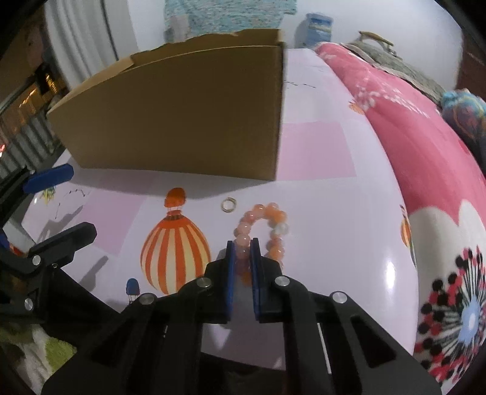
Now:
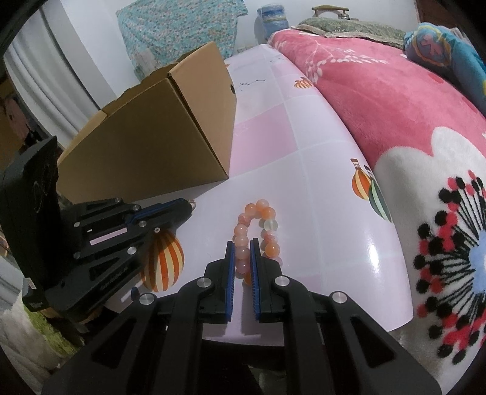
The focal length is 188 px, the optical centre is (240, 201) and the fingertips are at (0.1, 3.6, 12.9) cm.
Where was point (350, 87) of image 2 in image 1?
[403, 132]
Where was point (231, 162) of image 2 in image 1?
[279, 164]
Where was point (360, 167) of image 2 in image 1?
[405, 215]
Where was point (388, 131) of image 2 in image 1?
[430, 189]
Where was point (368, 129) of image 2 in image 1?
[413, 180]
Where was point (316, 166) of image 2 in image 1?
[371, 201]
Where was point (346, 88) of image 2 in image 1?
[398, 131]
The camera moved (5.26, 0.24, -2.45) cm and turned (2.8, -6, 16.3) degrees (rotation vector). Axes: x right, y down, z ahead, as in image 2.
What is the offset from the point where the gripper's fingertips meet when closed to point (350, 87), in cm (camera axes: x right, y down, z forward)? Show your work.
In image 1: (403, 132)
Lens distortion: too large to triangulate
Depth by eye ≈ 16.2 cm
Right of the camera ≈ 13.0 cm
Down from the camera ≈ -13.4 cm
From the fingertips = (right, down, depth) - fingertips = (13.0, -13.4, 16.2) - (0.1, 3.6, 12.9) = (12.9, -17.0, 3.3) cm
Between the fingers? no
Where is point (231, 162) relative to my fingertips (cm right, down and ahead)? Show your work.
In image 1: (279, 164)
Lens distortion: small
Corrected for the turn = (279, 164) rotated by (-2.8, 6, -16.3) degrees = (288, 160)
Shift in x = 288 - 231 = 57 px
Pixels from centre = 288 - 240 = 48 px
Depth = (focal length · move right - pixels from centre · move ahead) / shift = (188 · 5.26 - 48 · (-2.45)) / 57 = (988.88 - (-117.6)) / 57 = 1106.48 / 57 = 19.4 cm
Right of the camera = (x - centre x) · depth / focal length = (231 - 240) · 19.4 / 188 = -0.9 cm
Down from the camera = (y - centre y) · depth / focal length = (162 - 201) · 19.4 / 188 = -4.0 cm
From the fingertips = (right, down, depth) - fingertips = (-0.9, -4.0, 19.4) - (0.1, 3.6, 12.9) = (-1.0, -7.6, 6.5) cm
Between the fingers? no
